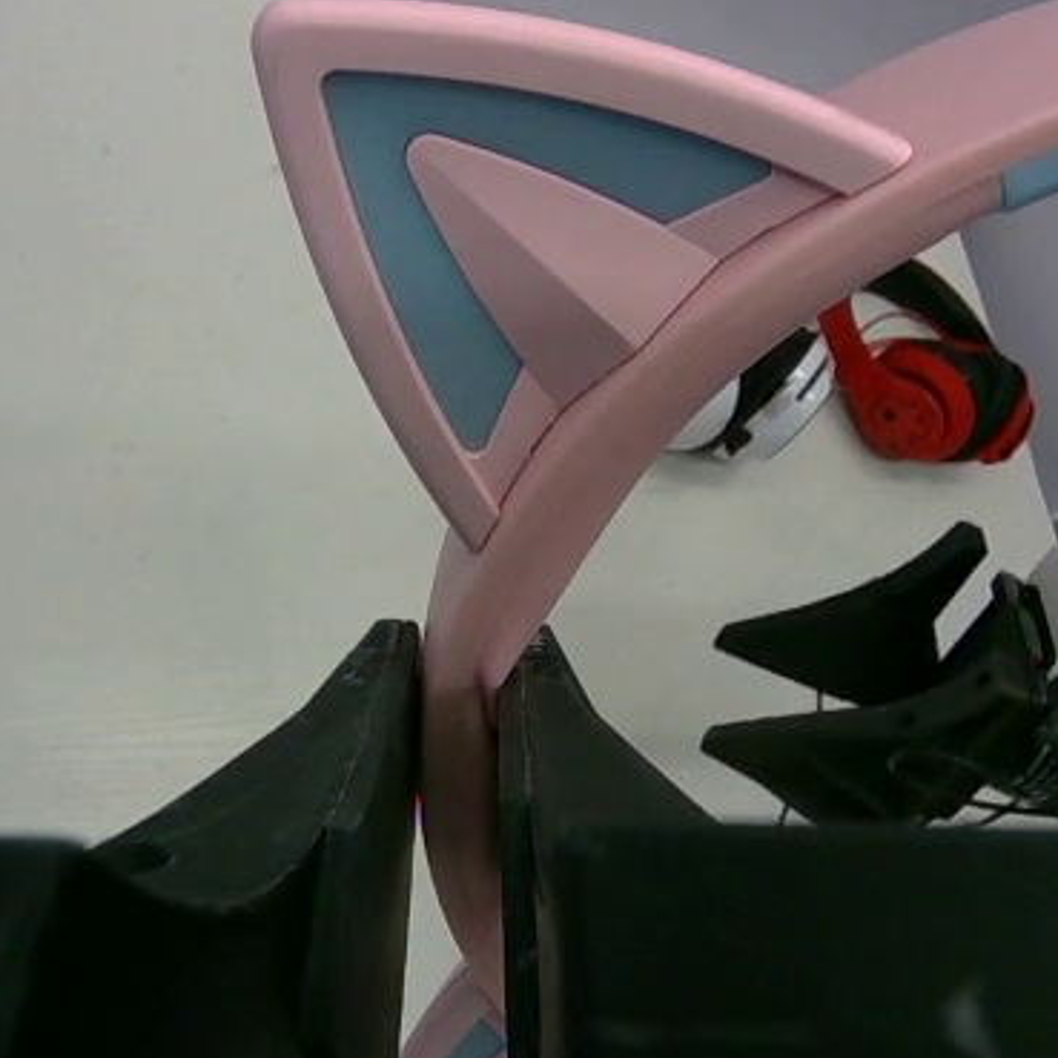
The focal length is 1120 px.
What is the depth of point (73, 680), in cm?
51.6
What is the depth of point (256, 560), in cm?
57.7
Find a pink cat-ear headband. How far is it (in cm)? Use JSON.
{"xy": [569, 225], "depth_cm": 10.5}
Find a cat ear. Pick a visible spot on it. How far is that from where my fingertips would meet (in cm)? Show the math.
Where the fingertips would meet: pixel (459, 643), depth ≈ 14.9 cm
Cat ear: pixel (517, 187), depth ≈ 10.4 cm
Ahead = object depth - fingertip depth = 10.4 - 14.9 = -4.5 cm
Right of the fingertips ≈ 0.7 cm
Down from the fingertips ≈ -4.7 cm
Distance = √(ahead² + right² + down²) = √((-4.5)² + 0.7² + (-4.7)²) = 6.5 cm
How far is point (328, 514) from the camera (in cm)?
60.4
